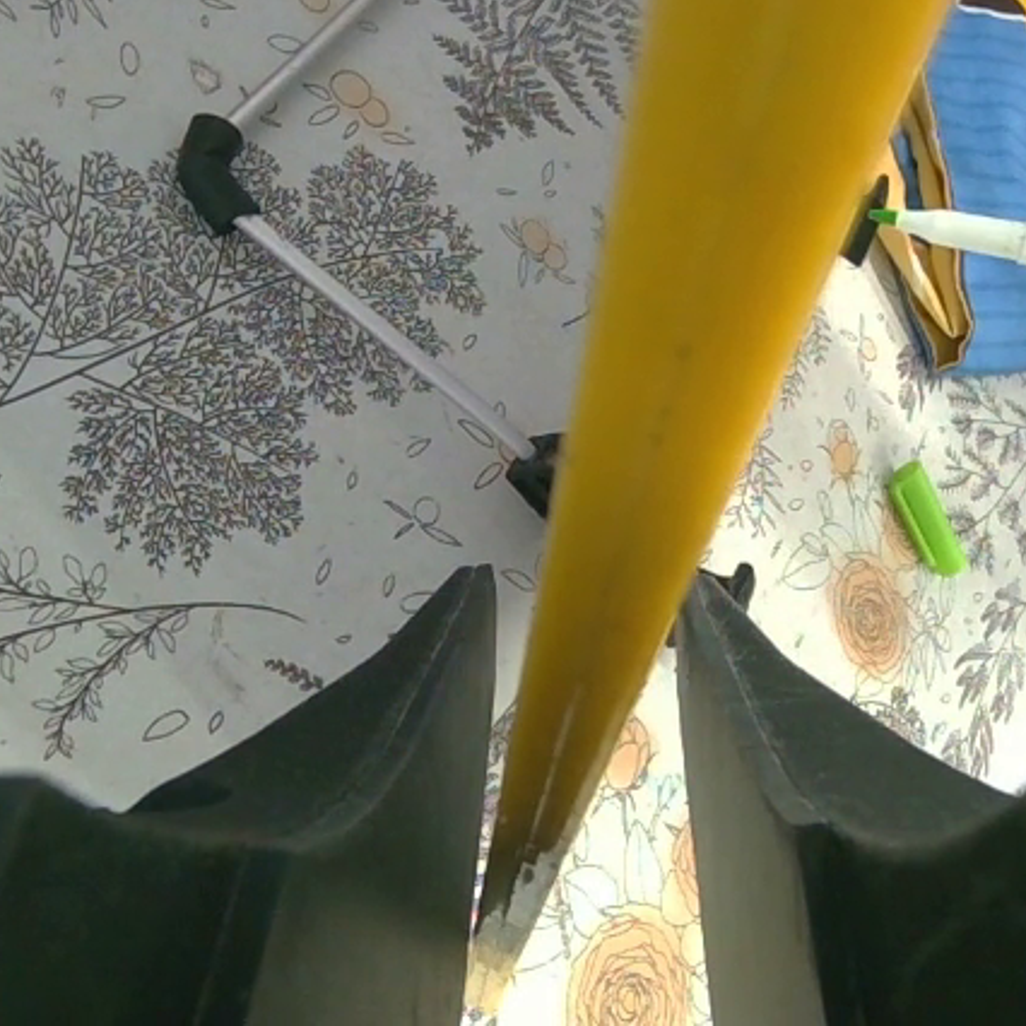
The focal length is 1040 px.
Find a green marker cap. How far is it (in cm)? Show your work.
Pixel: (916, 497)
Opposite edges: (899, 468), (952, 573)
Span in pixels = √((952 - 899)² + (573 - 468)²) = 118 px
True span ≈ 4.2 cm
Depth = focal length · true span / span in pixels = 1040 · 4.2 / 118 = 37.0 cm
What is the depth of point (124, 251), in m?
0.20
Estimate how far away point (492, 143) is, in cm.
27.7
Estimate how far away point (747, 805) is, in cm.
7.7
